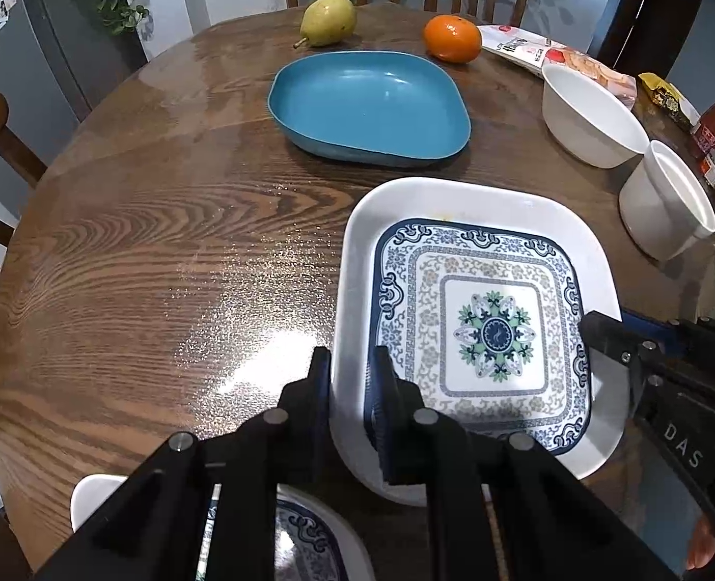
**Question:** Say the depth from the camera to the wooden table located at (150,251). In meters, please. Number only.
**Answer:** 0.151

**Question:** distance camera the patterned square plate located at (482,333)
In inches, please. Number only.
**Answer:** 5.3

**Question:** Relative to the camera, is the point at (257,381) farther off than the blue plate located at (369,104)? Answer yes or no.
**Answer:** no

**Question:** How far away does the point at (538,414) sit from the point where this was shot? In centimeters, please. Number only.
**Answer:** 12.0

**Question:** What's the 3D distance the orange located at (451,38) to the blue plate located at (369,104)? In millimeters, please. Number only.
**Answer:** 127

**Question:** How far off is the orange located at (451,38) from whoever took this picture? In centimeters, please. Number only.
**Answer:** 21.2

